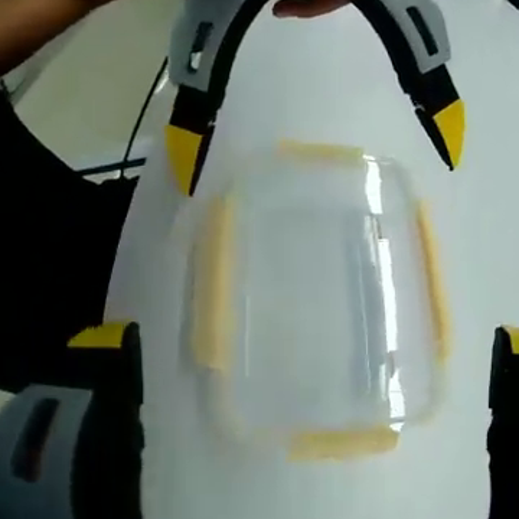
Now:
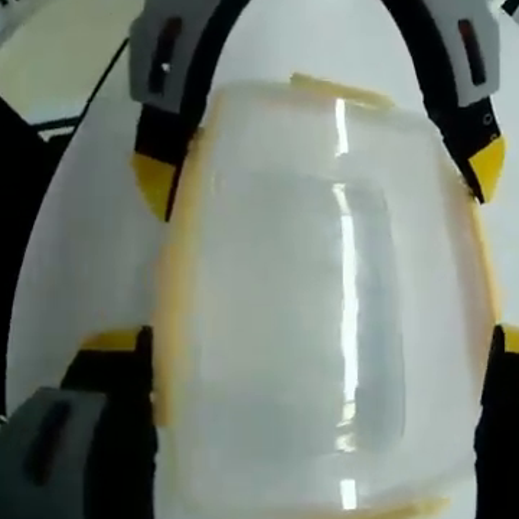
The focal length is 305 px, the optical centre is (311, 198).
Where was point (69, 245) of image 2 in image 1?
[150, 275]
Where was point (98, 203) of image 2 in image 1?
[168, 243]
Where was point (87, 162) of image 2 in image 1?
[154, 212]
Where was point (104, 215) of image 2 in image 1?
[174, 251]
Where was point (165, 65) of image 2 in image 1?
moved
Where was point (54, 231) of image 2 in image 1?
[135, 265]
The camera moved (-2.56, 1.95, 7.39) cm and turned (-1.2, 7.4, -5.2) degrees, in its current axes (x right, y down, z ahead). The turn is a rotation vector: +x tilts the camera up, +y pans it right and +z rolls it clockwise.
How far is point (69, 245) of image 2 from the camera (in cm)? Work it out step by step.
In image 1: (150, 275)
Lens distortion: too large to triangulate
Estimated depth ≈ 15.0 cm
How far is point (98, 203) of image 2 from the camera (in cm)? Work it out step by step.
In image 1: (168, 243)
Lens distortion: too large to triangulate
Estimated depth ≈ 17.0 cm
